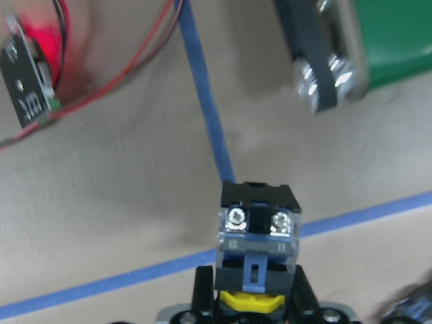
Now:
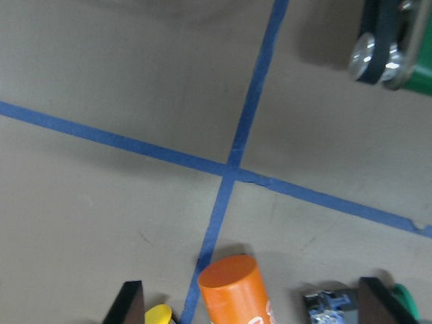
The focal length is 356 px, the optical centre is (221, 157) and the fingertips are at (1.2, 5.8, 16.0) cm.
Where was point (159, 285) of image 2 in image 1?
out of view
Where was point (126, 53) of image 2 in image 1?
[81, 199]
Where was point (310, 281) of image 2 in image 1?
[383, 299]
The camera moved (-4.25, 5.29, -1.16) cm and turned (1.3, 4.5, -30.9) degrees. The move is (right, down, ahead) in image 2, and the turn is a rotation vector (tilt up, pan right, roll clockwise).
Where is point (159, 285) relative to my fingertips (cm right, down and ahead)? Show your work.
In image 1: out of view, so can't triangulate
Depth by eye ≈ 27.4 cm
Right of the camera = (x - centre x) · depth / focal length = (159 - 221) · 27.4 / 356 = -4.8 cm
Down from the camera = (y - centre y) · depth / focal length = (285 - 157) · 27.4 / 356 = 9.9 cm
Offset = (right, down, depth) - fingertips = (-4.8, 9.9, 27.4) - (1.2, 5.8, 16.0) = (-6.0, 4.1, 11.4) cm
If I closed now, would that point be between the fingertips? no
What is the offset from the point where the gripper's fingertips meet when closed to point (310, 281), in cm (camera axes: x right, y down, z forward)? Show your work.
In image 1: (383, 299)
Lens distortion: small
Corrected for the turn = (383, 299) rotated by (-1.3, -4.5, 30.9) degrees = (258, 360)
Parallax in y = 360 - 281 = 79 px
Pixels from centre = 360 - 157 = 203 px
Depth = (focal length · move down - pixels from centre · move ahead) / parallax = (356 · 5.29 - 203 · (-1.16)) / 79 = (1883.24 - (-235.48)) / 79 = 2118.72 / 79 = 26.8 cm
Right of the camera = (x - centre x) · depth / focal length = (310 - 221) · 26.8 / 356 = 6.7 cm
Down from the camera = (y - centre y) · depth / focal length = (281 - 157) · 26.8 / 356 = 9.3 cm
Offset = (right, down, depth) - fingertips = (6.7, 9.3, 26.8) - (1.2, 5.8, 16.0) = (5.5, 3.5, 10.8) cm
If I closed now, would that point be between the fingertips? no
